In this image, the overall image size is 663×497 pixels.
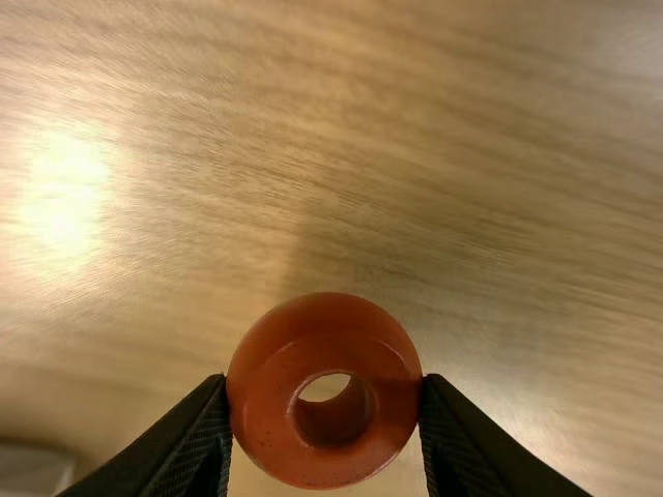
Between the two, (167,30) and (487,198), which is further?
(487,198)

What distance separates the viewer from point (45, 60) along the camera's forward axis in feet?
0.297

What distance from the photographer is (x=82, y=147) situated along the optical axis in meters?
0.098

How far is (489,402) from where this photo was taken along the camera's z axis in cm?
14.3

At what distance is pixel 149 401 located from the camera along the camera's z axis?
0.417ft

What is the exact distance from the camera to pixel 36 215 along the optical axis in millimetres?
103

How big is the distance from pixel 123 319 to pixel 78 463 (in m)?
0.060

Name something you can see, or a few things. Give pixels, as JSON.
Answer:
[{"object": "orange ring", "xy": [259, 413]}]

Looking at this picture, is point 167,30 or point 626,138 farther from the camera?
point 626,138

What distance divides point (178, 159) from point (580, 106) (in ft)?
0.352

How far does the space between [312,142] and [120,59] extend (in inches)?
1.90

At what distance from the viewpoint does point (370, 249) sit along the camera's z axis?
0.380 ft

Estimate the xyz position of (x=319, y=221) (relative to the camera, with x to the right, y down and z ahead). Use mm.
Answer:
(-1, -8, 111)

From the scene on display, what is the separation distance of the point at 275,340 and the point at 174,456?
0.091 ft

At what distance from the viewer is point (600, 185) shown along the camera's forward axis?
116mm

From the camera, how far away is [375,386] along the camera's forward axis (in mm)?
86

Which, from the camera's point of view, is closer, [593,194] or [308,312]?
[308,312]

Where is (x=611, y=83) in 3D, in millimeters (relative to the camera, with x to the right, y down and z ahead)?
(76, -45, 106)
